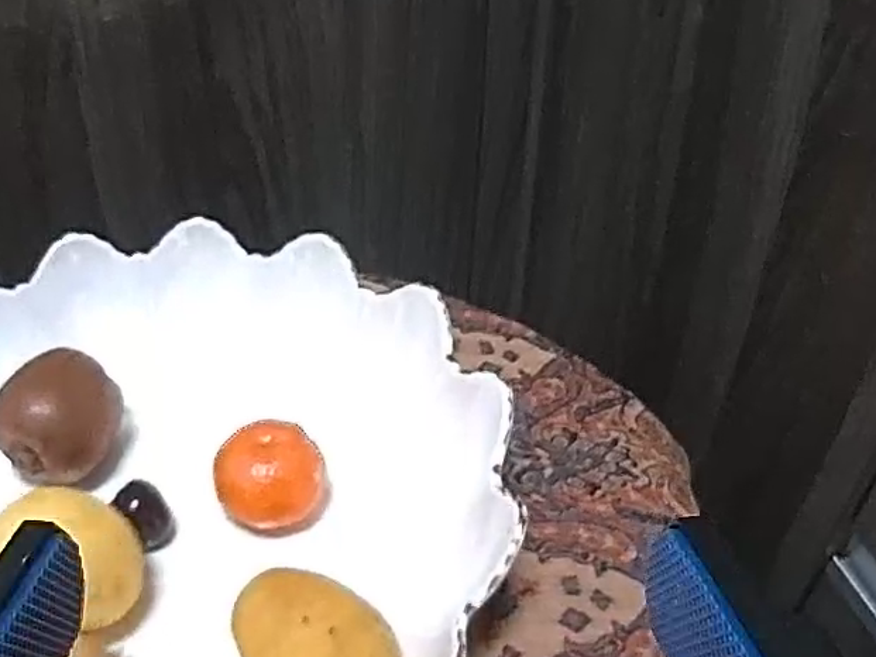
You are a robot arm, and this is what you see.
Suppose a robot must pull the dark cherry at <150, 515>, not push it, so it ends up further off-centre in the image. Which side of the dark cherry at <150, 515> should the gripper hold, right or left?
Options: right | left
left
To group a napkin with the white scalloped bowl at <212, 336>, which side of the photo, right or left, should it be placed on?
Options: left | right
left
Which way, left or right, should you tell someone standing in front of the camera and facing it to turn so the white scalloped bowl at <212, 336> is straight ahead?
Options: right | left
right
